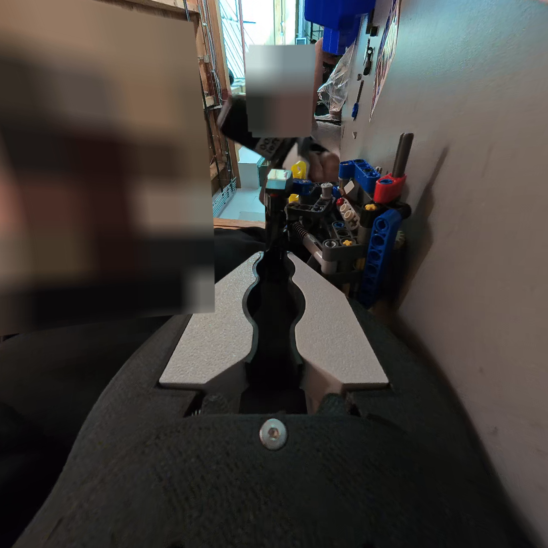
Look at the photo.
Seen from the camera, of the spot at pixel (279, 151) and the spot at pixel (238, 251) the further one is the spot at pixel (238, 251).
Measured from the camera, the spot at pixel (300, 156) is 23.1 cm away.
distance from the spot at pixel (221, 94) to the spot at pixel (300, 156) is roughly 566.2 cm
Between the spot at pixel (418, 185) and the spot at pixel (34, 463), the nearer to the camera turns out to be the spot at pixel (418, 185).
